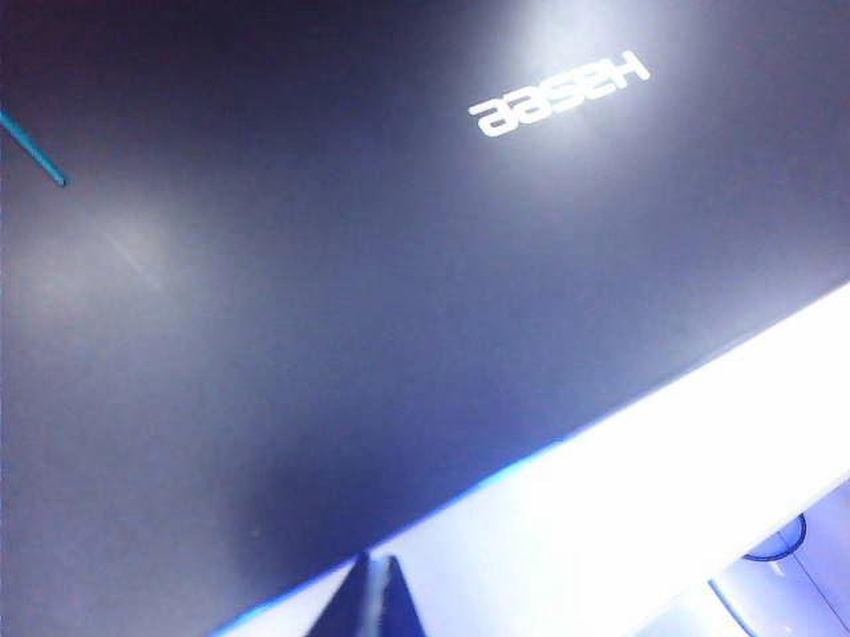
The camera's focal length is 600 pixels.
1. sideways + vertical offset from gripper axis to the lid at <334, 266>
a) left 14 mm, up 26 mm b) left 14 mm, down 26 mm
a
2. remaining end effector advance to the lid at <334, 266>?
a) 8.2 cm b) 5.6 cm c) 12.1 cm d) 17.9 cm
b
